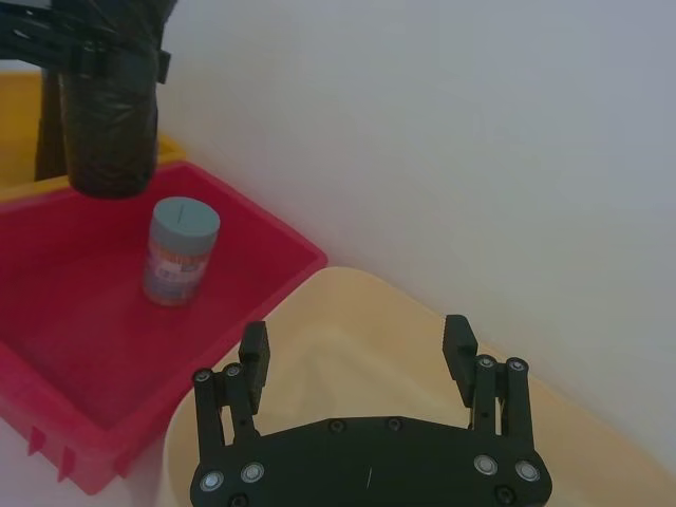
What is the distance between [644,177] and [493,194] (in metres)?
0.099

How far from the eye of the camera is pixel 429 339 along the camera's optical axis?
356 millimetres

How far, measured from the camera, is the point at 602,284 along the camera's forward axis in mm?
315

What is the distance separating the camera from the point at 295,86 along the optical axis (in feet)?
1.244

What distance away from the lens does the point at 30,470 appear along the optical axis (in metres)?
0.224

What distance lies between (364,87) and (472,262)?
0.575 feet

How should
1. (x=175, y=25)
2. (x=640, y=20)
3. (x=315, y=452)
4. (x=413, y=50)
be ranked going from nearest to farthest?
(x=315, y=452) → (x=640, y=20) → (x=413, y=50) → (x=175, y=25)

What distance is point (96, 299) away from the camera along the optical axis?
32.0 centimetres

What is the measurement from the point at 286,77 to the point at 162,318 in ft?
0.782

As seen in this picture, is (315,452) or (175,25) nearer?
(315,452)

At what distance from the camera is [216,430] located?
0.122 m

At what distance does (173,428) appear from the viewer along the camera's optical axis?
191 mm

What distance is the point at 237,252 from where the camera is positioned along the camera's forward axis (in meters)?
0.407

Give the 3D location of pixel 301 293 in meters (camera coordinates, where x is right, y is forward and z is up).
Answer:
(-0.030, 0.326, -0.031)

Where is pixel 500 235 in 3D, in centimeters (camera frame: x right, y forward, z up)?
(13.1, 33.9, 1.5)

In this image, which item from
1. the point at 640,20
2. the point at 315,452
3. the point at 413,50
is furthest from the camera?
the point at 413,50

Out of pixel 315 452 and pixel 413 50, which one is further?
pixel 413 50

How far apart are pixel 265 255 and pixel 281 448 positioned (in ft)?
0.972

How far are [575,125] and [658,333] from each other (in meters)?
0.169

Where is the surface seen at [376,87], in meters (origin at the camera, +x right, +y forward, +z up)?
(0.031, 0.346, 0.139)

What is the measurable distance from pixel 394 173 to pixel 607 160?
0.159m

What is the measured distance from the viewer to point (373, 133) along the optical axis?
36.0 cm

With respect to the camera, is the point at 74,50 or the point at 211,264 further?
the point at 211,264
